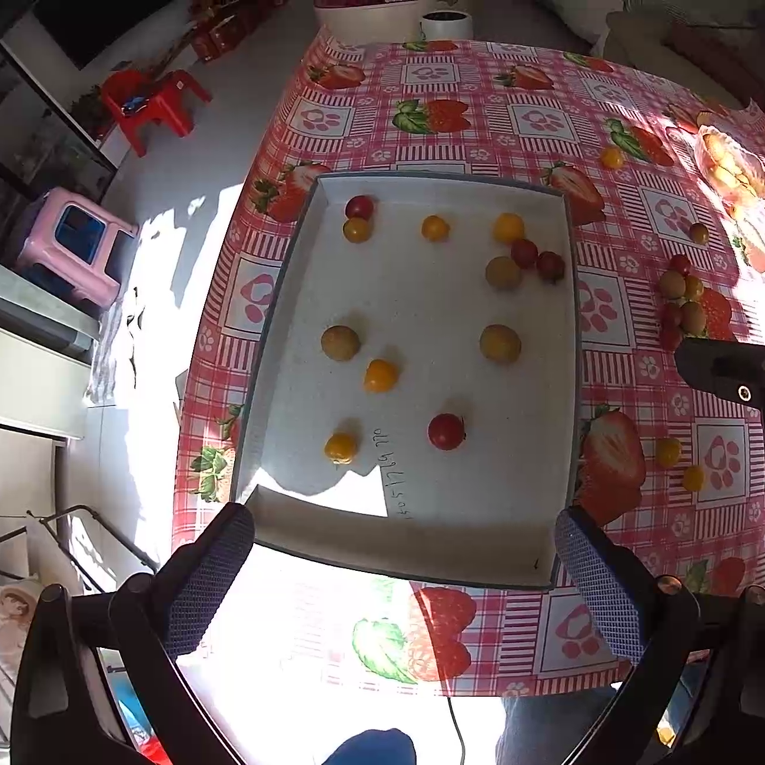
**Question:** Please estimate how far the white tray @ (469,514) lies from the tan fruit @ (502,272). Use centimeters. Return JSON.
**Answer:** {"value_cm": 16.4}

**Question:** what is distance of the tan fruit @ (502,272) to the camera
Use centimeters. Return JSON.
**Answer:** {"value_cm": 23.4}

